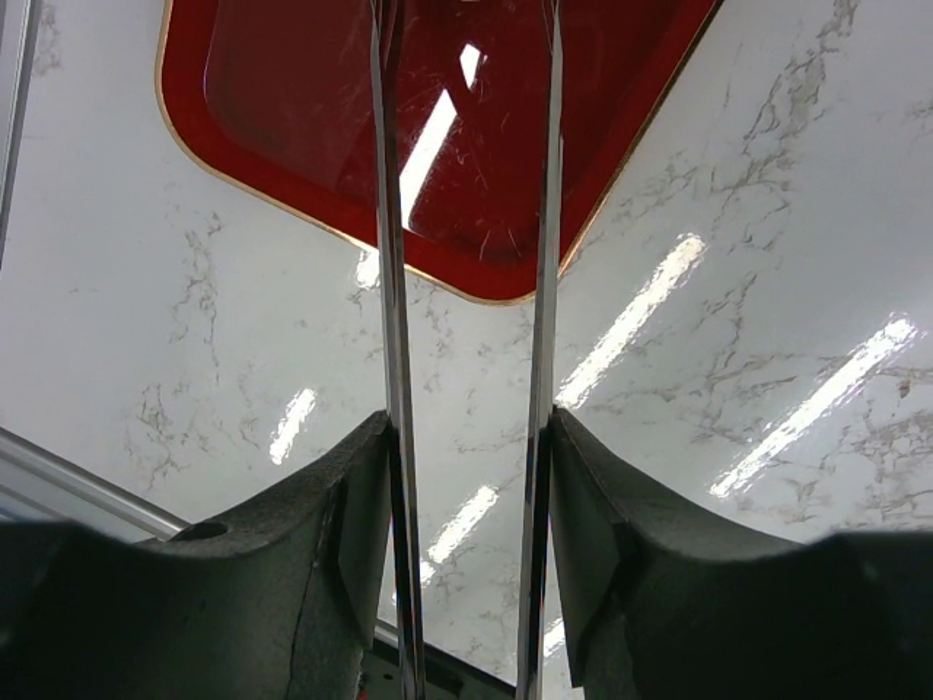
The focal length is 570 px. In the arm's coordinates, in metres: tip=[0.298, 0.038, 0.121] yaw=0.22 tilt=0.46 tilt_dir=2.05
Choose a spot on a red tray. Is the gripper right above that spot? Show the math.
Red tray: at (264, 80)
Spot straight below the gripper: (499, 304)
Error right in the picture ≈ -0.093 m
Error up in the picture ≈ 0.083 m
Picture right, in the arm's axes = (cos(yaw), sin(yaw)) = (cos(0.22), sin(0.22)) = (0.976, 0.218)
Picture up, in the arm's axes = (-sin(yaw), cos(yaw)) = (-0.218, 0.976)
Move = error right × picture right + error up × picture up = -0.093 × (0.976, 0.218) + 0.083 × (-0.218, 0.976) = (-0.109, 0.061) m
Target = tip + move = (0.298, 0.038) + (-0.109, 0.061) = (0.189, 0.099) m
Length of the move = √((-0.109)² + 0.061²) = 0.125 m
Lined up (within 0.02 m)? 0.125 ≥ 0.02, so no
